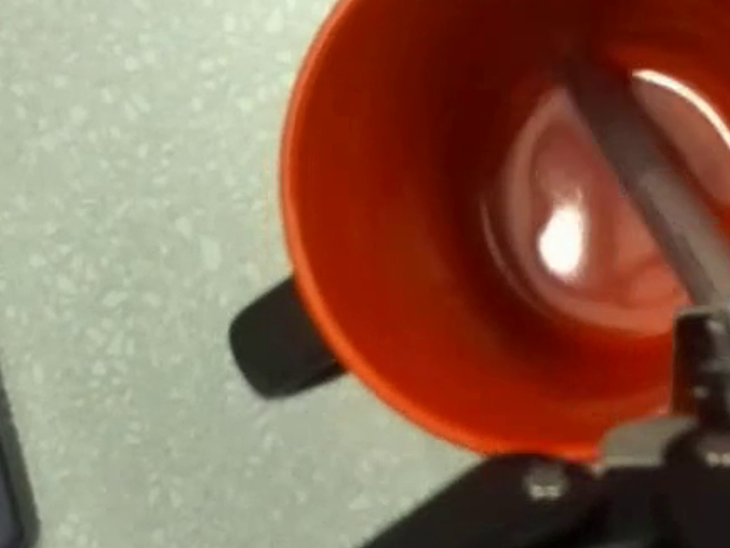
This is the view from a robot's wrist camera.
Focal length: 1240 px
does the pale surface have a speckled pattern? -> yes, it's covered in little light flecks.
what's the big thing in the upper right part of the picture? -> it's a mug with an orange-red inside and a dark handle.
Depth order question: does the point at [48, 388] come after the mug located at [380, 135] going away from the camera? (yes/no) -> Yes.
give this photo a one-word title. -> mug
